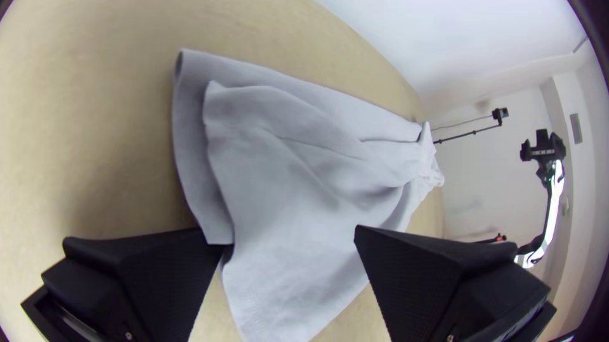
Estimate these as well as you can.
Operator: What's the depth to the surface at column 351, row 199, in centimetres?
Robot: 17.1 cm
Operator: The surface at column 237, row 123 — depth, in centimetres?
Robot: 10.6 cm
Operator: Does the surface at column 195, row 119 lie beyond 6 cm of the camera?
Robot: yep
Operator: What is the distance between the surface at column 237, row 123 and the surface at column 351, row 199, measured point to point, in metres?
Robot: 0.110 m
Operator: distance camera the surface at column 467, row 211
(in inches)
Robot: 58.2 in
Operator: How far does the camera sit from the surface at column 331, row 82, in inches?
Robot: 9.2 in
